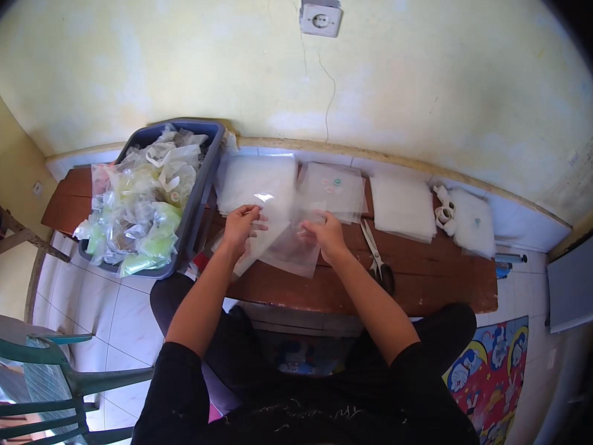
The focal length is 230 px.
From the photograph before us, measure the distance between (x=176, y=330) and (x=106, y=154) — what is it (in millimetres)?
892

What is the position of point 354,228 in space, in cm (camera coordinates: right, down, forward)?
(16.0, 1.7, 62.0)

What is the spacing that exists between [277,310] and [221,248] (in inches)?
18.52

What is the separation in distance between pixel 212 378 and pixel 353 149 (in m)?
0.73

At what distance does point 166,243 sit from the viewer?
0.42 m

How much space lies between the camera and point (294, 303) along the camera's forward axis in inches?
20.67

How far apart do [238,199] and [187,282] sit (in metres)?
0.28

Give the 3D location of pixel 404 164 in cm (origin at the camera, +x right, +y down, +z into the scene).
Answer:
(36.4, -19.4, 68.7)

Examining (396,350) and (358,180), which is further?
(358,180)

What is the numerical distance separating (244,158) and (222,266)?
16.33 inches

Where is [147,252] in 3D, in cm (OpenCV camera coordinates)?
(-29.9, 5.8, 38.4)

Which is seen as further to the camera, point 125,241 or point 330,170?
point 330,170

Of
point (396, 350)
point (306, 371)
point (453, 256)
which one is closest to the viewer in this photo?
point (396, 350)

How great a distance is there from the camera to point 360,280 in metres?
0.41

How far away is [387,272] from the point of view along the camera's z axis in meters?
0.56

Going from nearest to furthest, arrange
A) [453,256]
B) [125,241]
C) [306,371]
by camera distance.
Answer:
[125,241] → [453,256] → [306,371]

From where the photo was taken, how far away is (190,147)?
558 millimetres

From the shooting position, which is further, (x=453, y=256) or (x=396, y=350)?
(x=453, y=256)

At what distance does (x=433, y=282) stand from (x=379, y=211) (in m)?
0.26

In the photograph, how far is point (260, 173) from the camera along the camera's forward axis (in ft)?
2.25

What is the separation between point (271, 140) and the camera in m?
0.69

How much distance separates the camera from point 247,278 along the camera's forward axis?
1.788 ft

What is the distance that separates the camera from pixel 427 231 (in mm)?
613
